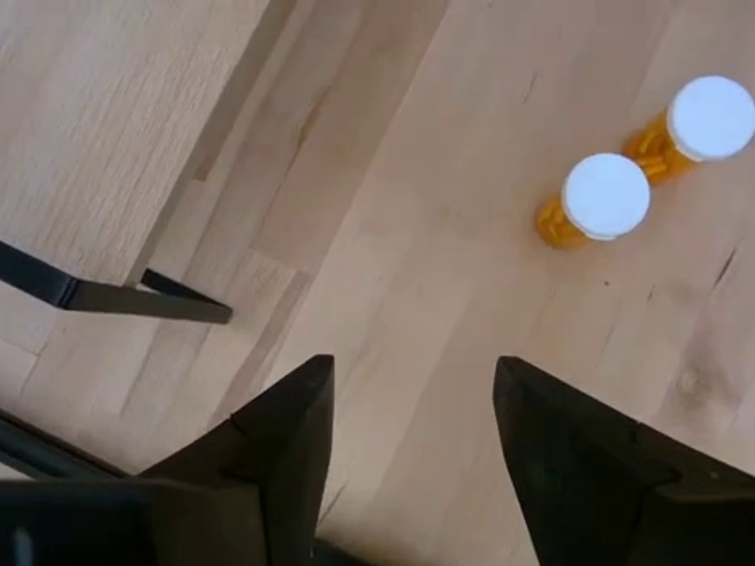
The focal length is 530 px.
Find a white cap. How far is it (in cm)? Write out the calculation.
Pixel: (605, 186)
Endpoints: (563, 197), (649, 197)
Apparent span = 649 − 563 = 86 px
Real span ≈ 4.3 cm
Distance = focal length × real span / apparent span = 530 × 4.3 / 86 = 26.5 cm
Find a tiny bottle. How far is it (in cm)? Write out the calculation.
Pixel: (702, 131)
Endpoints: (670, 107), (720, 159)
Apparent span = √((720 − 670)² + (159 − 107)²) = 72 px
Real span ≈ 3.8 cm
Distance = focal length × real span / apparent span = 530 × 3.8 / 72 = 28.0 cm
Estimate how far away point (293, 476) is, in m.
0.08
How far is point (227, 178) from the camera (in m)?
0.34
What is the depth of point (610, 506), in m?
0.06
